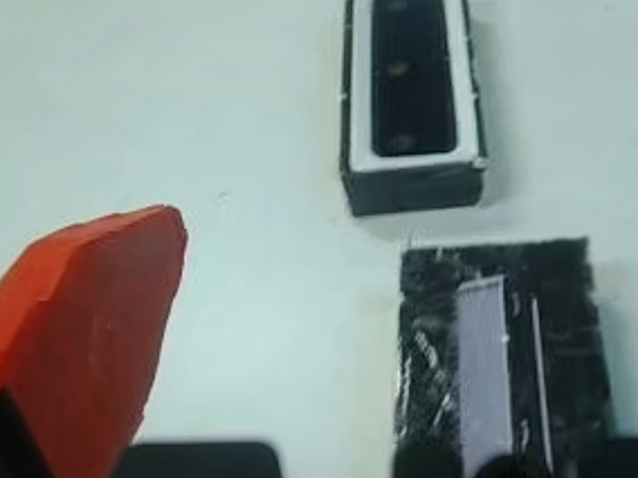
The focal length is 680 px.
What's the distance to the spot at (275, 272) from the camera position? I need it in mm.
Looks like 229 mm.
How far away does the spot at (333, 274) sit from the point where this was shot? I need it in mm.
223 mm from the camera.
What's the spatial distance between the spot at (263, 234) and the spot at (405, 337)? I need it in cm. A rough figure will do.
That's roughly 8 cm.
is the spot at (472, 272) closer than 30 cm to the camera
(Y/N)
Y
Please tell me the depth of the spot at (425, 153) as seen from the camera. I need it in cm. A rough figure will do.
It's roughly 22 cm from the lens.
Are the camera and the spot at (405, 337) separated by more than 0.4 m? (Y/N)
N
